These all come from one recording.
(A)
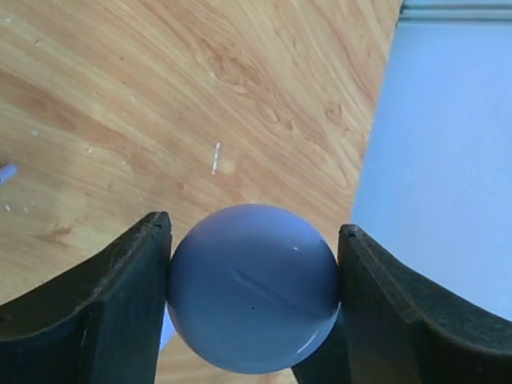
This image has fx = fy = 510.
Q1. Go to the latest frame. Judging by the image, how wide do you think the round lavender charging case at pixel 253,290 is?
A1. Around 1.8 in, I'd say.

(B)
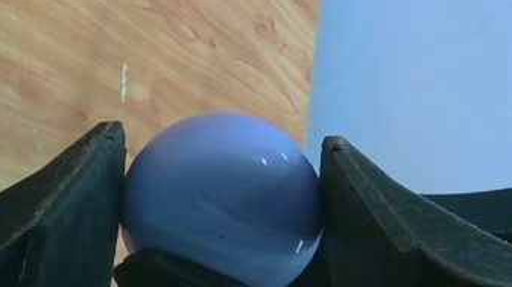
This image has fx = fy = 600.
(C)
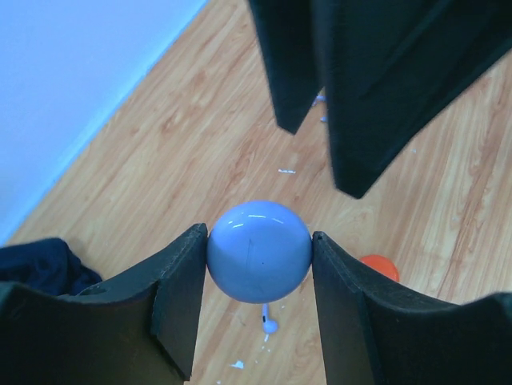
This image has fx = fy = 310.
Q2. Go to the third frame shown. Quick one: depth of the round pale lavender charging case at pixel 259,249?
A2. Roughly 5.2 in from the viewpoint.

